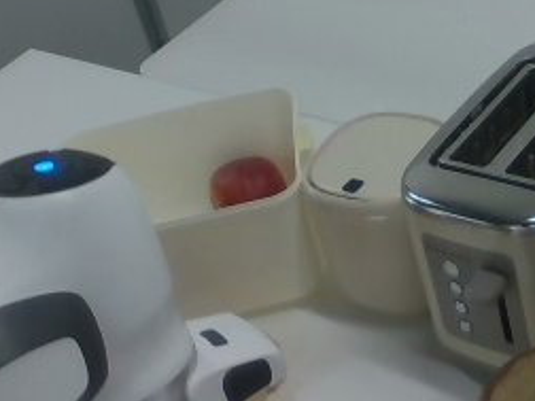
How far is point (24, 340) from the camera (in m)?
0.617
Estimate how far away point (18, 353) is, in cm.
61.2
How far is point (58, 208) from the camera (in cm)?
63.7
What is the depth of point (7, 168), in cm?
67.0
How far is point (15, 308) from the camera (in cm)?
62.6
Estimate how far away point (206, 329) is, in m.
0.763
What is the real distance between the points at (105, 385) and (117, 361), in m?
0.014
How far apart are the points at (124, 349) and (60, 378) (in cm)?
5.1
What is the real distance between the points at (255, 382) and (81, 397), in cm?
12.8
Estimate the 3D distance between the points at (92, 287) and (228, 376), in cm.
11.5
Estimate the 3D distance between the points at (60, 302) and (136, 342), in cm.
5.7
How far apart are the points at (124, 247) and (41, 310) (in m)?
0.055
